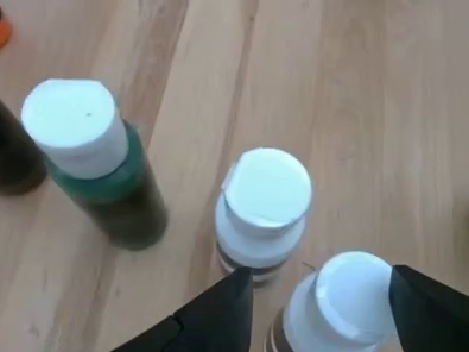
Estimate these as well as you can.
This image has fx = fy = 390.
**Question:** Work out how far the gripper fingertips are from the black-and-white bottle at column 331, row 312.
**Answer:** 12 mm

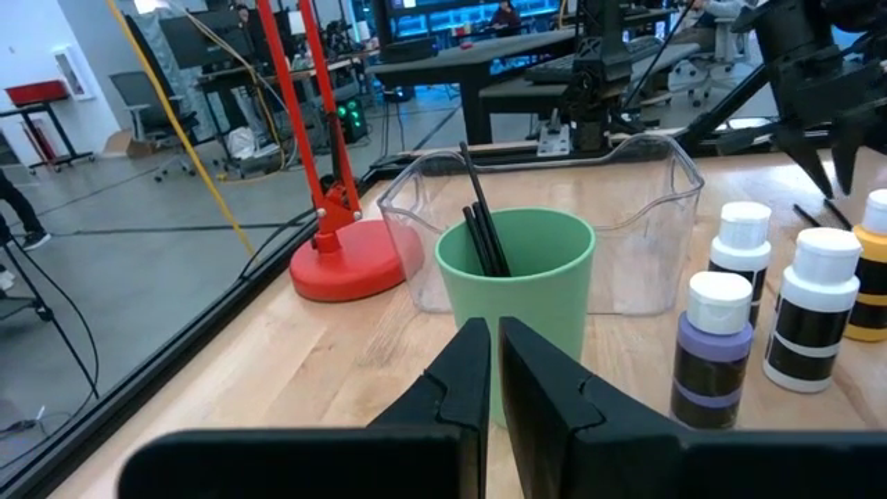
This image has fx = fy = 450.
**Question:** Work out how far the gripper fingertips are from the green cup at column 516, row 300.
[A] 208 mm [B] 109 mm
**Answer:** B

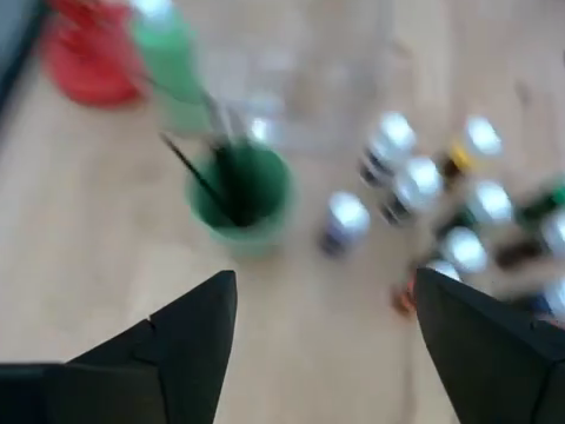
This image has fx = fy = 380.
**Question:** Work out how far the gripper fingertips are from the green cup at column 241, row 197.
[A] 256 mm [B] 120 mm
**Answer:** A

